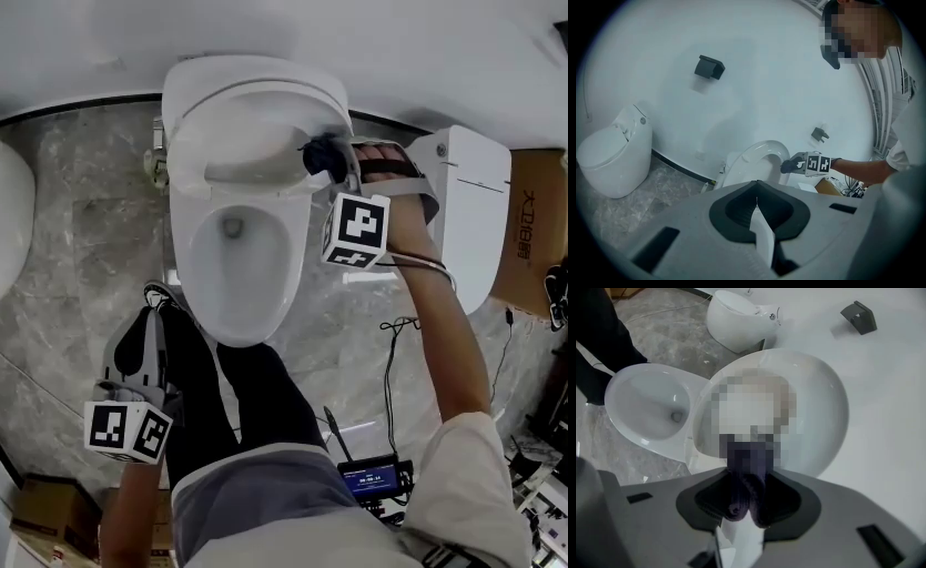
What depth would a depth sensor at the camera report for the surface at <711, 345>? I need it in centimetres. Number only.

78.7

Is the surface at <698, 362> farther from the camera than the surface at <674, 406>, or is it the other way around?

surface at <698, 362>

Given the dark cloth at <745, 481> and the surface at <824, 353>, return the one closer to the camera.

dark cloth at <745, 481>

